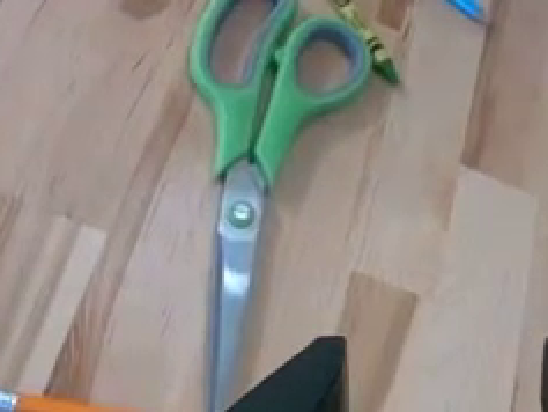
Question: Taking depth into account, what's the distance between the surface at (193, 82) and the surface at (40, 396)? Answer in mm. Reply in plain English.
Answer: The distance from the surface at (193, 82) to the surface at (40, 396) is 139 millimeters.

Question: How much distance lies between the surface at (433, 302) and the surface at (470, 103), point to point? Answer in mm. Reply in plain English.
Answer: The distance from the surface at (433, 302) to the surface at (470, 103) is 106 millimeters.

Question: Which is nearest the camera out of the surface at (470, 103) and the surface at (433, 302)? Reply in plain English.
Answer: Of the surface at (470, 103) and the surface at (433, 302), the camera is closer to the surface at (433, 302).

